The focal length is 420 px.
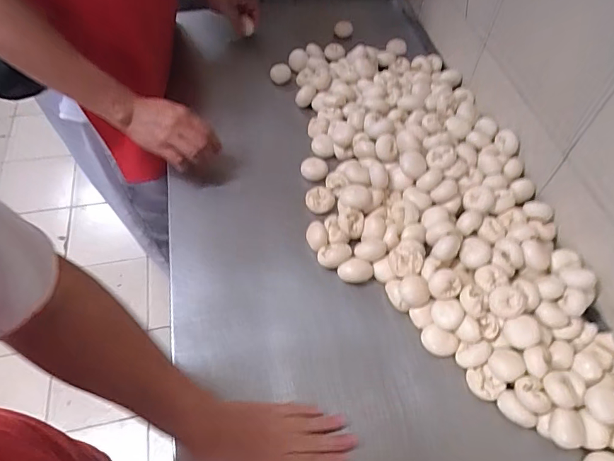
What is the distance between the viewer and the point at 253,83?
94.8 cm

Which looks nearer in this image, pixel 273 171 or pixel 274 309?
pixel 274 309

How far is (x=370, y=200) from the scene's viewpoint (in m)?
0.709

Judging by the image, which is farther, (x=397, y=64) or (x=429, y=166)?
(x=397, y=64)

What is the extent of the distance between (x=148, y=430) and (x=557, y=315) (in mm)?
1214

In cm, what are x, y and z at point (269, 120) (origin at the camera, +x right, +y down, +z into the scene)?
(-7.8, -23.3, 90.3)

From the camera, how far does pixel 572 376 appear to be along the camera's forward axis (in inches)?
21.74

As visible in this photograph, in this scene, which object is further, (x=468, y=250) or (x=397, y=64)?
(x=397, y=64)

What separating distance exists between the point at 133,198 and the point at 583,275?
0.928 metres

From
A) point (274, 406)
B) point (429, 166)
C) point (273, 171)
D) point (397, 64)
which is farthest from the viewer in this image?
point (397, 64)

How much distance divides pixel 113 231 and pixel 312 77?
4.509 ft

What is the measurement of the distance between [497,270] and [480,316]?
0.253 ft

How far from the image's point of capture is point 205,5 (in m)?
1.083

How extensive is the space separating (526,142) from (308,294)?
0.462m

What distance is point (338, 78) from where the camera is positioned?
3.008 ft

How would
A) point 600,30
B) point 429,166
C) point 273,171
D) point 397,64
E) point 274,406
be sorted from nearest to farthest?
point 274,406 → point 600,30 → point 429,166 → point 273,171 → point 397,64

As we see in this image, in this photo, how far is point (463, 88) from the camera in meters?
0.882

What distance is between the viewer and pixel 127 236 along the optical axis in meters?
1.937

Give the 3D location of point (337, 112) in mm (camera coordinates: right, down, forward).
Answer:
(62, -235, 854)

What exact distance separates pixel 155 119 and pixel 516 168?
62.3cm

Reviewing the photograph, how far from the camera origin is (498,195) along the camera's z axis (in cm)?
70.1

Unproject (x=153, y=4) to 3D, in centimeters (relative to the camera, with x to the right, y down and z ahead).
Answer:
(-37.8, -55.6, 107.0)

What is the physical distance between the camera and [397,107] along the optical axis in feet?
2.669
